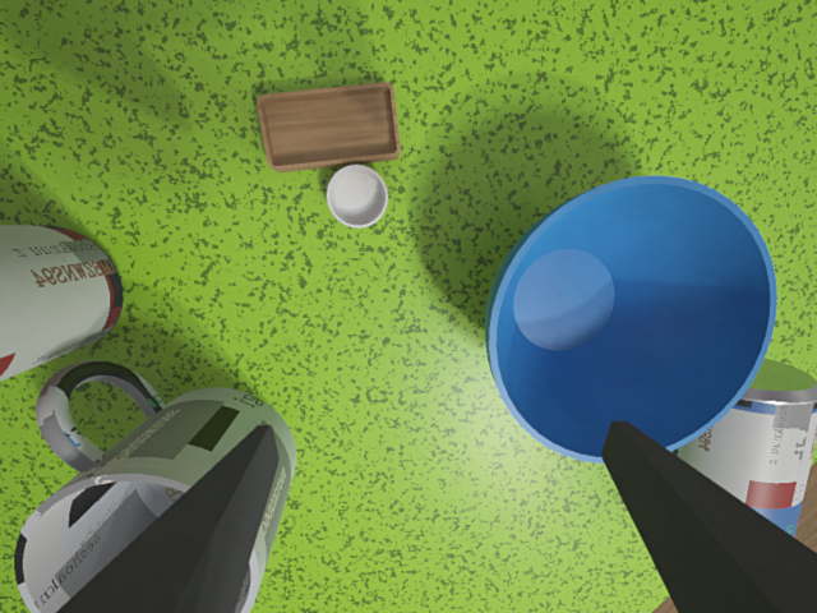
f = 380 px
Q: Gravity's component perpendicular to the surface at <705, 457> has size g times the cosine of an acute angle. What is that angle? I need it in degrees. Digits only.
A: 60
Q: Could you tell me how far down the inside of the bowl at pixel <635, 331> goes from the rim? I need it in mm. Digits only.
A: 65
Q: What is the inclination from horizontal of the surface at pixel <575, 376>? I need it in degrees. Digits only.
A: 56
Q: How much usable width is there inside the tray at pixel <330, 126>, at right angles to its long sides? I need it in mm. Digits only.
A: 31
